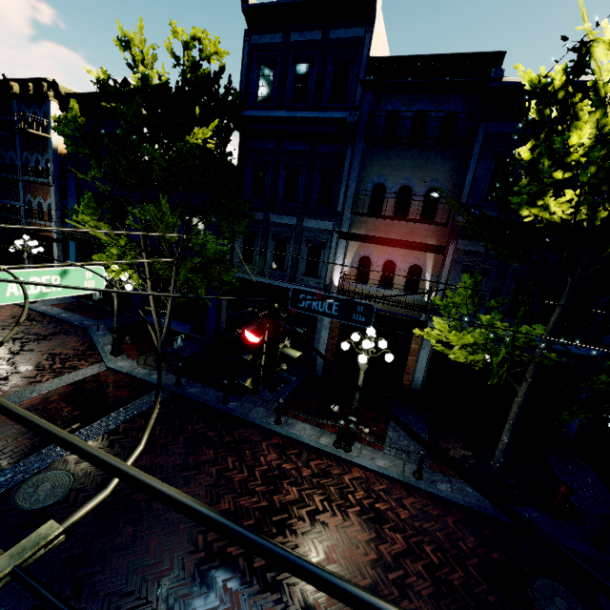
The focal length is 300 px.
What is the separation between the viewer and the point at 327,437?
942cm

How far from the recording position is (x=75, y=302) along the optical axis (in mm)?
18047

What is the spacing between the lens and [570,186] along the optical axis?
340 inches

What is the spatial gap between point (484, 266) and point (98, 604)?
1269cm

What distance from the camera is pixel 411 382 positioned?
1214cm

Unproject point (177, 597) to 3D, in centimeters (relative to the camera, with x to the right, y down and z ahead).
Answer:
(-212, 486, 508)

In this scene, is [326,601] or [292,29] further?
[292,29]

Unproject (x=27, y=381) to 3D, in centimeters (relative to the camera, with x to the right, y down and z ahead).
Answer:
(-924, 255, 1015)

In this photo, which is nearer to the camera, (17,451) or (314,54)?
(17,451)

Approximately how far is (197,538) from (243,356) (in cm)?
520

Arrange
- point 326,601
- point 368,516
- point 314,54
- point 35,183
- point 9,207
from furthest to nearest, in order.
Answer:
1. point 9,207
2. point 35,183
3. point 314,54
4. point 368,516
5. point 326,601

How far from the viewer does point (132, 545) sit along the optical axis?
5746 mm

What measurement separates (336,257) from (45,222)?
57.7ft

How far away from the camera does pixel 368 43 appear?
426 inches

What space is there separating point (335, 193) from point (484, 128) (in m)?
5.44

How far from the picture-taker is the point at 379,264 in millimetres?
12172

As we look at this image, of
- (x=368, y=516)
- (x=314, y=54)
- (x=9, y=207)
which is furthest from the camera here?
(x=9, y=207)

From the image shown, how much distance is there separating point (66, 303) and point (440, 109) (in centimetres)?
2092

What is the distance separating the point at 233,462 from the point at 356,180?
34.5ft

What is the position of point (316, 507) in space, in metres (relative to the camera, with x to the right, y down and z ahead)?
(0.28, 4.73, 7.12)

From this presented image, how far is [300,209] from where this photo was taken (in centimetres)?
1305

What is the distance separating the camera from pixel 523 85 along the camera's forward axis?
890 centimetres

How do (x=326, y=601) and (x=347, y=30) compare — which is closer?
(x=326, y=601)
